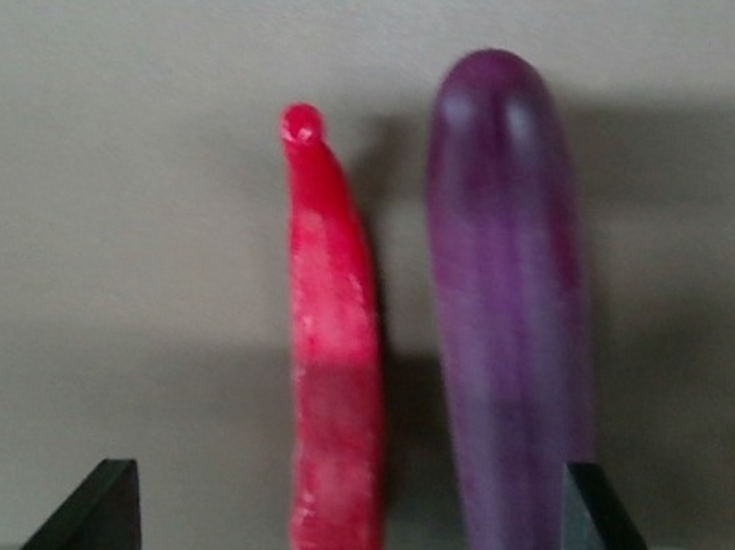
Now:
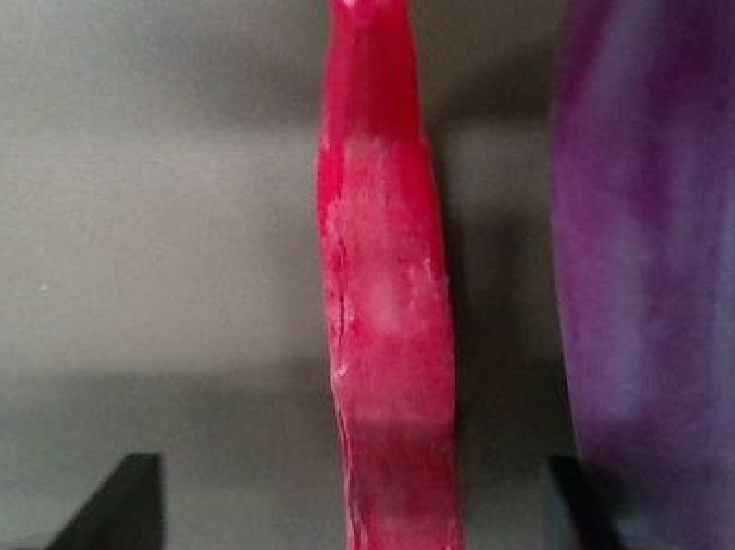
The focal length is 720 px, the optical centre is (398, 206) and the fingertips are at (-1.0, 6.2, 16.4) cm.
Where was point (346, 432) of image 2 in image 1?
[299, 417]
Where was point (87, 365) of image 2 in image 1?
[138, 350]
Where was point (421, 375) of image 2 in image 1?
[352, 379]
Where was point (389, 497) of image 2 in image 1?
[324, 467]
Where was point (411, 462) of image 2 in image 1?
[342, 442]
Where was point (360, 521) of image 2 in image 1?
[302, 481]
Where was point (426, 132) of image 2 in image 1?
[358, 212]
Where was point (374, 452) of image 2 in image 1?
[317, 434]
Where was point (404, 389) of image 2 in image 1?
[340, 390]
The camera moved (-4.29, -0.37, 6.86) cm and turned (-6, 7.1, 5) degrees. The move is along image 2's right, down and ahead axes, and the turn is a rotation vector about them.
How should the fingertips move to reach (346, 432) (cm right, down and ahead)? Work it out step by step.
Same point in image 1: (299, 417)
Lens distortion: small
With the camera's turn undone = (299, 417) rotated by (6, -7.1, -5) degrees = (226, 353)
Parallax in x = 226 - 346 = -120 px
Pixels from centre = 226 - 398 = -172 px
Depth = (focal length · move right - pixels from centre · move ahead) / parallax = (720 · (-4.29) - (-172) · 6.86) / (-120) = (-3088.8 - (-1179.92)) / (-120) = -1908.88 / (-120) = 15.9 cm
Right of the camera = (x - centre x) · depth / focal length = (346 - 398) · 15.9 / 720 = -1.1 cm
Down from the camera = (y - centre y) · depth / focal length = (432 - 206) · 15.9 / 720 = 5.0 cm
From the fingertips = (right, down, depth) - fingertips = (-1.1, 5.0, 15.9) - (-1.0, 6.2, 16.4) = (-0.1, -1.2, -0.5) cm
Would closing now pinch that exact spot? maybe
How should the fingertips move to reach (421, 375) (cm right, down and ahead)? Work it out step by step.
Same point in image 1: (352, 379)
Lens distortion: small
With the camera's turn undone = (352, 379) rotated by (6, -7.1, -5) degrees = (275, 310)
Parallax in x = 275 - 421 = -146 px
Pixels from centre = 275 - 398 = -123 px
Depth = (focal length · move right - pixels from centre · move ahead) / parallax = (720 · (-4.29) - (-123) · 6.86) / (-146) = (-3088.8 - (-843.78)) / (-146) = -2245.02 / (-146) = 15.4 cm
Right of the camera = (x - centre x) · depth / focal length = (421 - 398) · 15.4 / 720 = 0.5 cm
Down from the camera = (y - centre y) · depth / focal length = (375 - 206) · 15.4 / 720 = 3.6 cm
From the fingertips = (right, down, depth) - fingertips = (0.5, 3.6, 15.4) - (-1.0, 6.2, 16.4) = (1.5, -2.6, -1.0) cm
Would closing now pinch that exact spot? no
